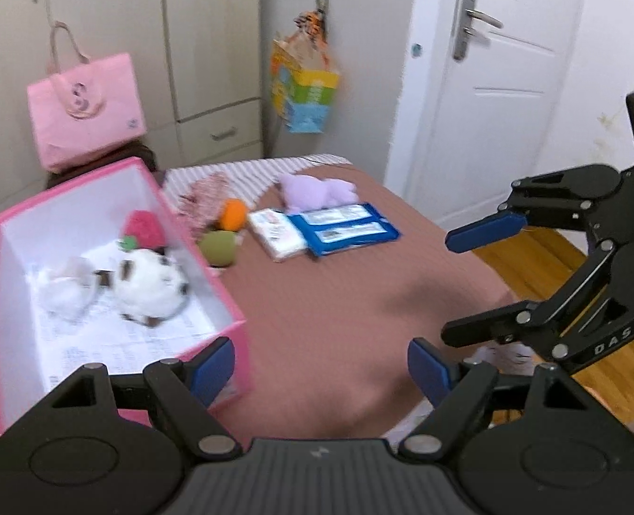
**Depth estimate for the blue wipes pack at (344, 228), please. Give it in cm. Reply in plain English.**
The range from the camera to the blue wipes pack at (344, 228) is 44.0 cm.

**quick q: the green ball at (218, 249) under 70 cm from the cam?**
Yes

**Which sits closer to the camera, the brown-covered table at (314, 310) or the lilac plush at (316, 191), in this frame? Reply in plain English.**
Of the brown-covered table at (314, 310) and the lilac plush at (316, 191), the one in front from the camera's view is the brown-covered table.

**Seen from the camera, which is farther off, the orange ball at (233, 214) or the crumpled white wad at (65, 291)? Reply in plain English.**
Between the orange ball at (233, 214) and the crumpled white wad at (65, 291), the object deeper in the scene is the orange ball.

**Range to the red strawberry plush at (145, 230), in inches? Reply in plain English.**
Along the camera's viewing axis, the red strawberry plush at (145, 230) is 14.8 in out.

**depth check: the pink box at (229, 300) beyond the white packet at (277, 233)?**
No

